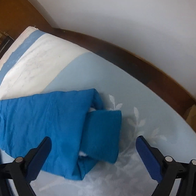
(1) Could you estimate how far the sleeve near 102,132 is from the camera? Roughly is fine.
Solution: ~11 centimeters
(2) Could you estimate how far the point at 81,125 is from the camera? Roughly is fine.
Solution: ~11 centimeters
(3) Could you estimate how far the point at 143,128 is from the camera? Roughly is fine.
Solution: ~11 centimeters
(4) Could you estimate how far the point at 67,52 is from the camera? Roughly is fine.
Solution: ~21 centimeters
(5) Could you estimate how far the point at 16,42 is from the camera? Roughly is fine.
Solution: ~60 centimeters
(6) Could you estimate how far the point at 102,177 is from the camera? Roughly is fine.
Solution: ~10 centimeters
